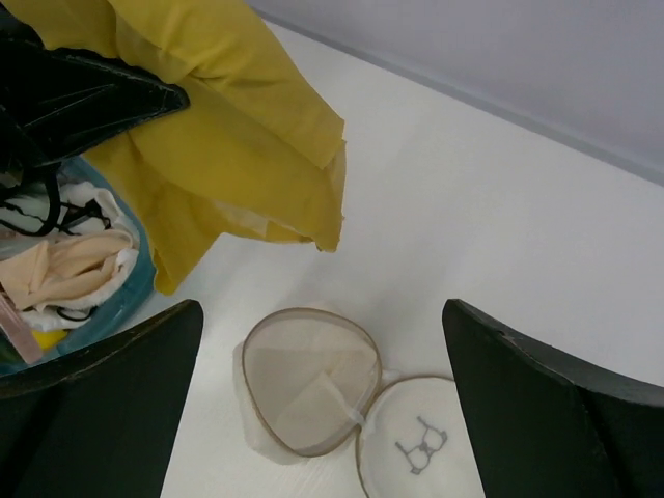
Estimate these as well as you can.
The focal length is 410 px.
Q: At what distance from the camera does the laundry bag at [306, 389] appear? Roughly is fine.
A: 46 centimeters
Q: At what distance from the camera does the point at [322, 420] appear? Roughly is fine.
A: 45 centimeters
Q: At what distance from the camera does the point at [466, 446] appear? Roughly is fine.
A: 44 centimeters
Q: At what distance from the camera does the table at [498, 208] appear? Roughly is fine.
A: 56 centimeters
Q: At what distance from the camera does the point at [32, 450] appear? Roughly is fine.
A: 6 centimeters
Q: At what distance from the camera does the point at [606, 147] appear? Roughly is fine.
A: 57 centimeters
